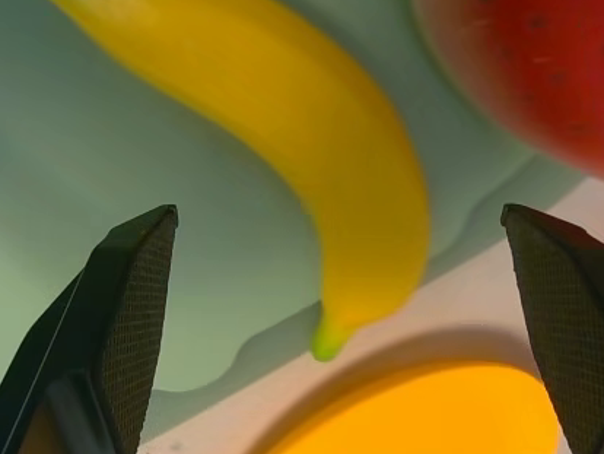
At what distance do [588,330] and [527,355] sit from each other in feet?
0.598

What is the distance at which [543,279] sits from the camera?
4.28 inches

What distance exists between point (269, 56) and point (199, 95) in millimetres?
20

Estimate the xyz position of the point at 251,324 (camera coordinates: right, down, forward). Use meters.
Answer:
(-0.017, 0.033, 0.195)

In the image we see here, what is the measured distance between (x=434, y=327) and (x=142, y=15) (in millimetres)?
163

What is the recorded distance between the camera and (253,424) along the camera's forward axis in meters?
0.220

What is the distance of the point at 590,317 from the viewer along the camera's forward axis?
92mm

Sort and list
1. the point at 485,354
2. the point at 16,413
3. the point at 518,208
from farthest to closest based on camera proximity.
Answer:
the point at 485,354 → the point at 518,208 → the point at 16,413

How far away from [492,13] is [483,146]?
5.9cm

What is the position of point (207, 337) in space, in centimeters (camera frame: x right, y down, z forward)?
(-3.1, 3.6, 19.1)

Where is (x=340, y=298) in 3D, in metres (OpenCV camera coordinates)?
(0.013, 0.024, 0.195)

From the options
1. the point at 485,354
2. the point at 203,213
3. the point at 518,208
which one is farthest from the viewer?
the point at 485,354

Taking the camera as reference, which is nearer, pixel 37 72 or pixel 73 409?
pixel 73 409

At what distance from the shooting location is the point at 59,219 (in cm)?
15.4

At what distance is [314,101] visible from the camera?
0.490ft

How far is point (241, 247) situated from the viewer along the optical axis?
180 millimetres

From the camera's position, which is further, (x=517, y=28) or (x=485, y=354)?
(x=485, y=354)

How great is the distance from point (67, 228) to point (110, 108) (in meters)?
0.036

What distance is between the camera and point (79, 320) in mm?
90

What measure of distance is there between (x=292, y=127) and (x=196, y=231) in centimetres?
4.4

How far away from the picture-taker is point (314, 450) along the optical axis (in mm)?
237

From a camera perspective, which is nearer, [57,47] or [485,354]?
[57,47]

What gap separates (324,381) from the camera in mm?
224
